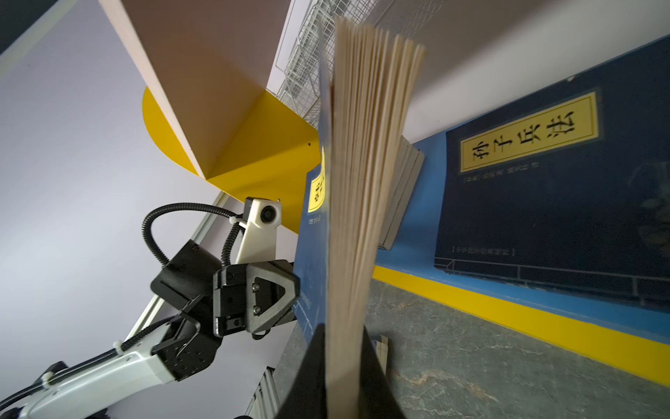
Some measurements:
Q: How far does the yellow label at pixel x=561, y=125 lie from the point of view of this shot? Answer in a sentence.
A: It's roughly 0.149m from the lens.
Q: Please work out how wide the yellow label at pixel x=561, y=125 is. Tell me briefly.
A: 0.027m wide.
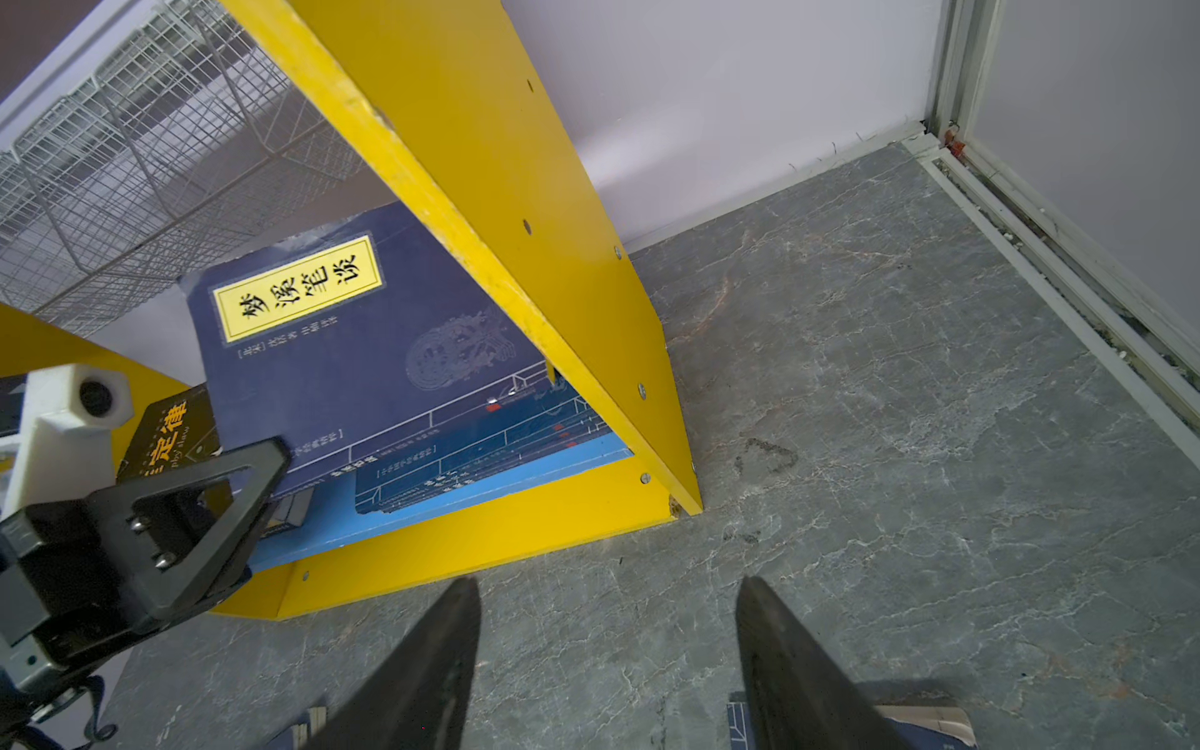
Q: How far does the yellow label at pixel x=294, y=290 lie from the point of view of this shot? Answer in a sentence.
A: It's roughly 0.241m from the lens.
